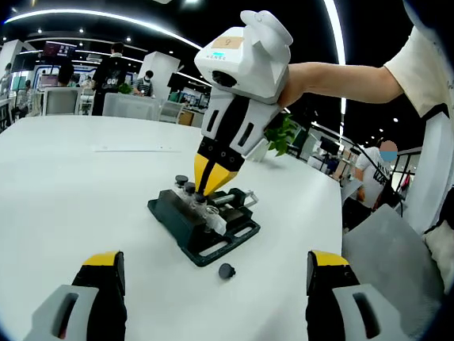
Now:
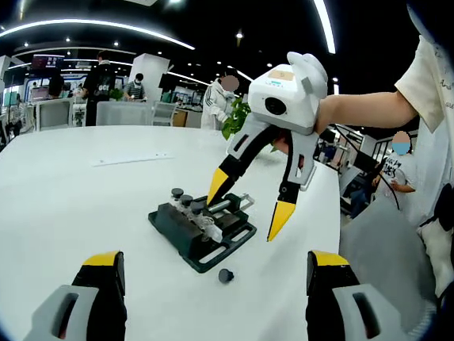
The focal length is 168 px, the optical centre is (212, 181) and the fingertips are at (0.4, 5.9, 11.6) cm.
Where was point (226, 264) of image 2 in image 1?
[227, 259]
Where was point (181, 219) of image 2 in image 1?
[184, 207]
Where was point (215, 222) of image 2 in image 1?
[220, 213]
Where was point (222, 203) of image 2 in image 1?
[225, 197]
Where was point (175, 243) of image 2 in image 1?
[174, 233]
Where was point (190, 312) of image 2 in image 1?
[186, 308]
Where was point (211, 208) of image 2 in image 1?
[214, 200]
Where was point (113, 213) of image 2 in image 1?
[112, 198]
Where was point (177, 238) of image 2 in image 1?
[176, 227]
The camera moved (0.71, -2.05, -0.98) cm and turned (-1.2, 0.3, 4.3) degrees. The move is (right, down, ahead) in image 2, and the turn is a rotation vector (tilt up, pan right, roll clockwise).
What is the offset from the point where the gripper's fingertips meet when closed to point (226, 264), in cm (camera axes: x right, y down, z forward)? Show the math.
In image 1: (227, 259)
Lens distortion: too large to triangulate
Estimated depth ~ 21.9 cm
Right of the camera ~ 2.0 cm
Down from the camera ~ 11.9 cm
Offset = (right, down, depth) - fingertips = (2.0, 11.9, 21.9) - (0.4, 5.9, 11.6) = (1.6, 6.0, 10.3) cm
Would the fingertips close on that exact spot? no
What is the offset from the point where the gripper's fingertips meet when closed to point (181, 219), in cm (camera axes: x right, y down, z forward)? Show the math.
In image 1: (184, 207)
Lens distortion: small
With the camera's turn undone = (184, 207) rotated by (1.2, -0.3, -4.3) degrees = (185, 205)
Parallax in y = 205 - 219 = -14 px
Pixels from centre = 205 - 181 = 24 px
Depth = (focal length * move down - pixels from centre * move ahead) / parallax = (168 * (-2.05) - 24 * (-0.98)) / (-14) = (-344.4 - (-23.52)) / (-14) = -320.88 / (-14) = 22.9 cm
Right of the camera = (x - centre x) * depth / focal length = (181 - 212) * 22.9 / 168 = -4.2 cm
Down from the camera = (y - centre y) * depth / focal length = (219 - 181) * 22.9 / 168 = 5.2 cm
Offset = (right, down, depth) - fingertips = (-4.2, 5.2, 22.9) - (0.4, 5.9, 11.6) = (-4.6, -0.7, 11.3) cm
Would the fingertips close on that exact spot? no
